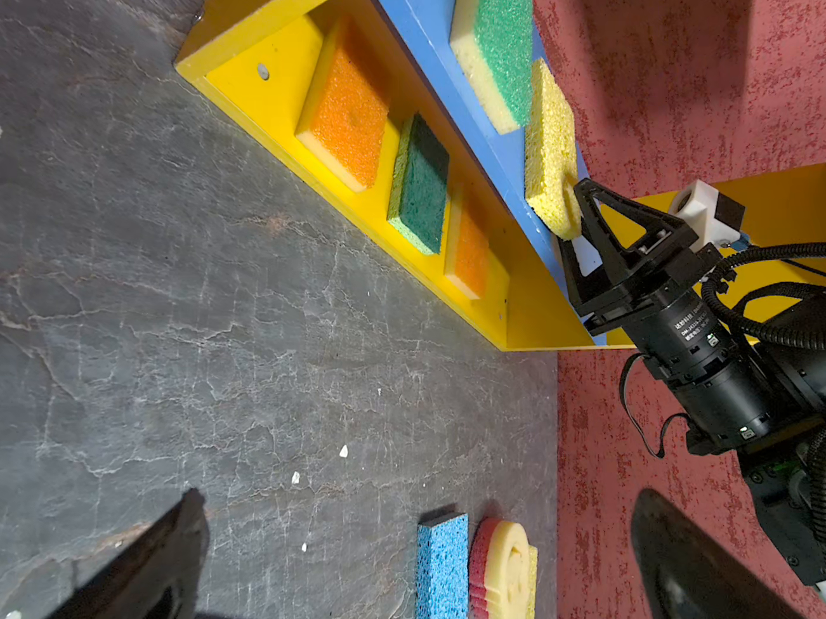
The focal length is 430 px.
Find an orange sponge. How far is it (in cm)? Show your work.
Pixel: (464, 238)
Endpoints: (463, 294), (473, 195)
Size in the image = √((473 − 463)² + (294 − 195)²) = 100 px
Actual size ≈ 11.5 cm
Depth = focal length × actual size ÷ size in the image = 430 × 11.5 ÷ 100 = 49.5 cm
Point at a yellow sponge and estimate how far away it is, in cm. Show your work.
Pixel: (553, 130)
Endpoints: (543, 60), (554, 233)
Size in the image = √((554 − 543)² + (233 − 60)²) = 173 px
Actual size ≈ 13.1 cm
Depth = focal length × actual size ÷ size in the image = 430 × 13.1 ÷ 173 = 32.6 cm
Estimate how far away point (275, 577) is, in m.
0.266
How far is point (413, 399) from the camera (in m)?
0.418
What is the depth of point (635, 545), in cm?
9.4
